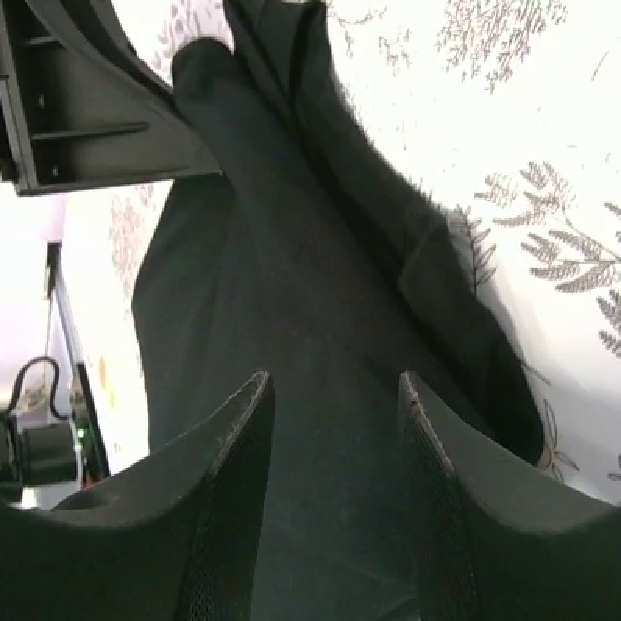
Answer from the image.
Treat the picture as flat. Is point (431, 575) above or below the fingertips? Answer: Below.
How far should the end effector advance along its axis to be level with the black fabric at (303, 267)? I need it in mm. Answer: Approx. 65mm.
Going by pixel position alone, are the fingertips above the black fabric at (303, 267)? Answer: No.
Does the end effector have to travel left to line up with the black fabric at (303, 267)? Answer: Yes.
